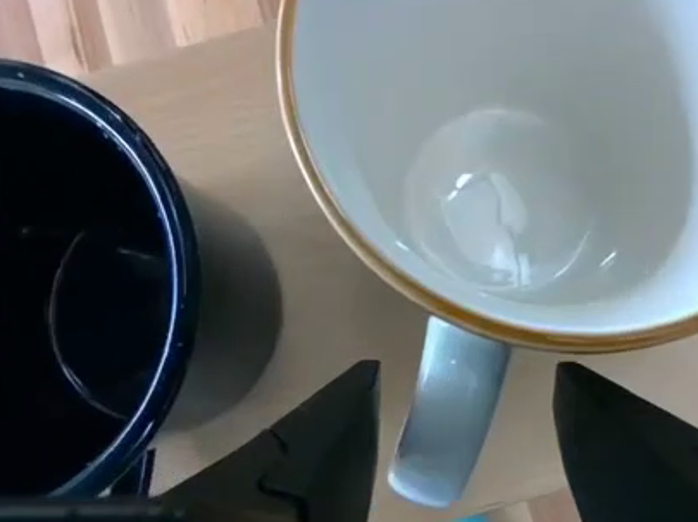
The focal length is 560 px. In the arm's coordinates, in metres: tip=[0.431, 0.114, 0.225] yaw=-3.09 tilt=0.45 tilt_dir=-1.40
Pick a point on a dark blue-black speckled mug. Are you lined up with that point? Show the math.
Dark blue-black speckled mug: at (0, 271)
Where the gripper would land: (477, 389)
Error right in the picture ≈ -0.150 m
Error up in the picture ≈ 0.033 m
Picture right, in the arm's axes = (cos(yaw), sin(yaw)) = (cos(-3.09), sin(-3.09)) = (-0.999, -0.052)
Picture up, in the arm's axes = (-sin(yaw), cos(yaw)) = (0.052, -0.999)
Move = error right · picture right + error up · picture up = -0.150 · (-0.999, -0.052) + 0.033 · (0.052, -0.999) = (0.152, -0.025) m
Target = tip + move = (0.431, 0.114) + (0.152, -0.025) = (0.583, 0.089) m
Length of the move = √(0.152² + (-0.025)²) = 0.154 m
Lined up (within 0.02 m)? 0.154 ≥ 0.02, so no
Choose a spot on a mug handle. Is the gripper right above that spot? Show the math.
Mug handle: at (443, 410)
Where the gripper would land: (477, 389)
Error right in the picture ≈ -0.006 m
Error up in the picture ≈ -0.003 m
Picture right, in the arm's axes = (cos(yaw), sin(yaw)) = (cos(-3.09), sin(-3.09)) = (-0.999, -0.052)
Picture up, in the arm's axes = (-sin(yaw), cos(yaw)) = (0.052, -0.999)
Move = error right · picture right + error up · picture up = -0.006 · (-0.999, -0.052) + (-0.003) · (0.052, -0.999) = (0.006, 0.003) m
Target = tip + move = (0.431, 0.114) + (0.006, 0.003) = (0.437, 0.117) m
Length of the move = √(0.006² + 0.003²) = 0.007 m
Lined up (within 0.02 m)? 0.007 < 0.02, so yes
